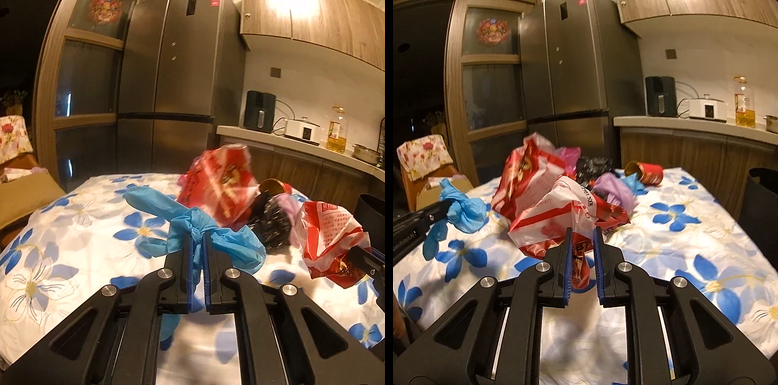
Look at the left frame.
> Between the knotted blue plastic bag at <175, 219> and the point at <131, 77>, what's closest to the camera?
The knotted blue plastic bag at <175, 219>
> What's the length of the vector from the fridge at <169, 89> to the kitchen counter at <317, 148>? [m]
~0.882 m
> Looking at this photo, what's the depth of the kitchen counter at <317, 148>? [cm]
~78.9 cm
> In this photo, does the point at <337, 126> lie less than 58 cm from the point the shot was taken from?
No
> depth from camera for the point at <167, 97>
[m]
~0.947 m
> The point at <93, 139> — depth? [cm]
~112.7 cm
